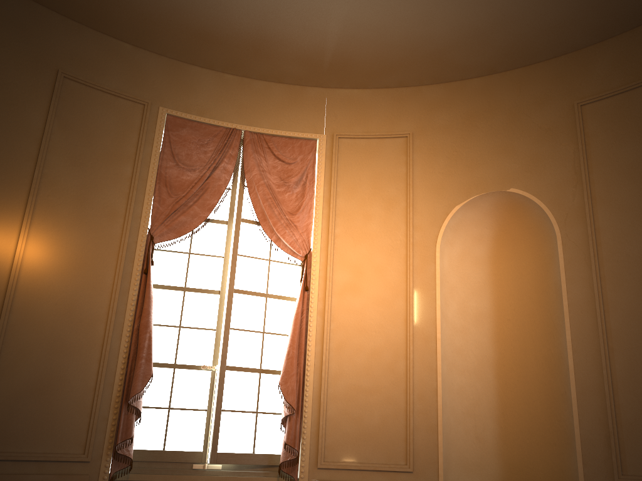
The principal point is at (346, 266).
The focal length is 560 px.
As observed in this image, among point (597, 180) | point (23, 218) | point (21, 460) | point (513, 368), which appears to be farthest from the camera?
point (513, 368)

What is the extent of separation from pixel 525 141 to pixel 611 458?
2.46 m

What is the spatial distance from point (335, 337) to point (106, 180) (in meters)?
2.14

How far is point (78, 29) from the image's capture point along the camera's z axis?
4.42 m

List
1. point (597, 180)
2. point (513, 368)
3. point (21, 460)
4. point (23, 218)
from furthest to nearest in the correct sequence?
point (513, 368) → point (597, 180) → point (23, 218) → point (21, 460)

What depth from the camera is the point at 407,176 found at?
4.78m

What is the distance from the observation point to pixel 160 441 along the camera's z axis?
163 inches

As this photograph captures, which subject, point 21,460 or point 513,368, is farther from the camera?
point 513,368

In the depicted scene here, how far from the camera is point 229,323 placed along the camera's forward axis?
4404 millimetres

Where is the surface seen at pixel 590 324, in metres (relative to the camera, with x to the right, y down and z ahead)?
(1.70, 0.41, 3.88)

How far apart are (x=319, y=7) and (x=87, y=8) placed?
1.79m

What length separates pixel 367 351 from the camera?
4.34 m

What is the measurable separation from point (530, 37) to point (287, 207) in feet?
7.83

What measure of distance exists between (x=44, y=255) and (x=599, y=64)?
4.41m

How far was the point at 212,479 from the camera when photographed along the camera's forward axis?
4116 millimetres

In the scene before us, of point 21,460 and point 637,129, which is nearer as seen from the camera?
point 21,460

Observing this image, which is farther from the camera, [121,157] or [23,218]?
[121,157]

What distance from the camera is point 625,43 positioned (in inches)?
169

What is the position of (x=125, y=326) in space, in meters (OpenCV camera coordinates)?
(-1.61, 0.44, 4.06)

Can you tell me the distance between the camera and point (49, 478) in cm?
355

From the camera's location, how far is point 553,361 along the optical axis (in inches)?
166

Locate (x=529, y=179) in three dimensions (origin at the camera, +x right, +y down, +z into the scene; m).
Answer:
(1.45, -0.69, 4.42)

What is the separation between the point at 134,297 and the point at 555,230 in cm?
320
